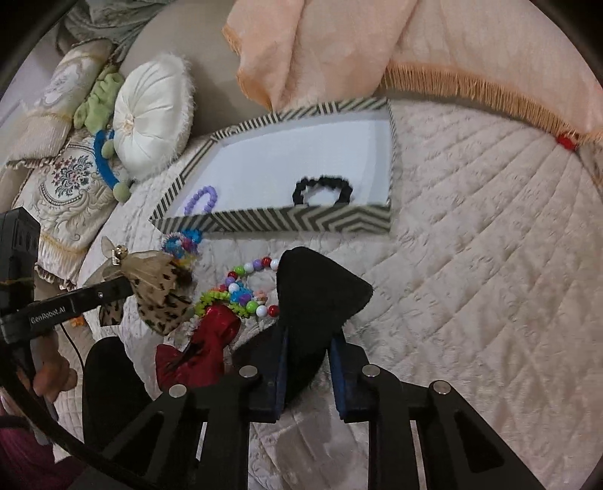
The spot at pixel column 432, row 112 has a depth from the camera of 26.5 cm.
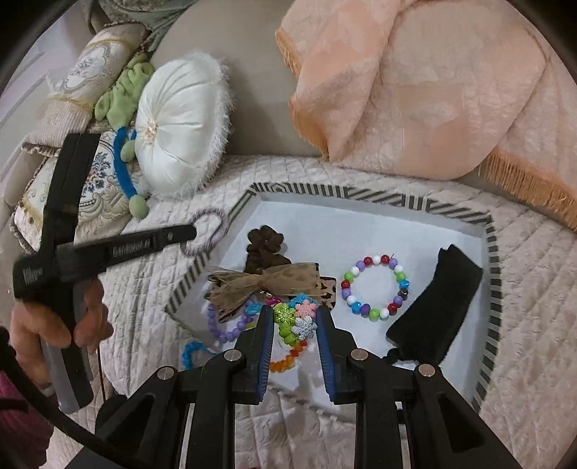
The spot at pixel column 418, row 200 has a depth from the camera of 21.1 cm.
